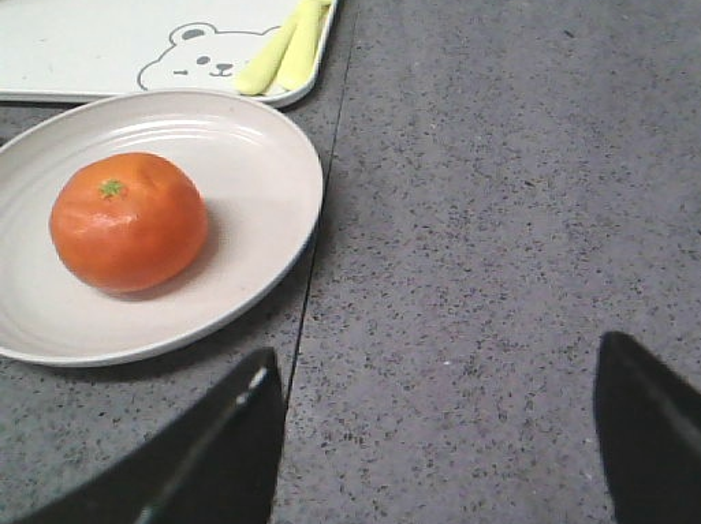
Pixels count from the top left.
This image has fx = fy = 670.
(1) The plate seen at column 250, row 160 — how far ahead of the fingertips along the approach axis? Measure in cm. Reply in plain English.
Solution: The gripper's remaining advance to be level with the plate seen at column 250, row 160 is 29.8 cm.
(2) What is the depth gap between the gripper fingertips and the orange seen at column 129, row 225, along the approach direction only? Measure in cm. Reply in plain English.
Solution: The fingertips would draw even with the orange seen at column 129, row 225 after a forward move of 19.1 cm.
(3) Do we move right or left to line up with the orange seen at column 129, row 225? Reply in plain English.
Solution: The orange seen at column 129, row 225 is positioned to the gripper's left.
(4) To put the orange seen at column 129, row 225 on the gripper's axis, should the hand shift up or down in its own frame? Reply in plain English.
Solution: In the end effector's frame, the vertical direction toward the orange seen at column 129, row 225 is down.
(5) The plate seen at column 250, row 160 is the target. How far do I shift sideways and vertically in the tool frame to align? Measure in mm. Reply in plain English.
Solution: To center the plate seen at column 250, row 160 on the tool axis, the gripper moves 117 mm left and 47 mm down.
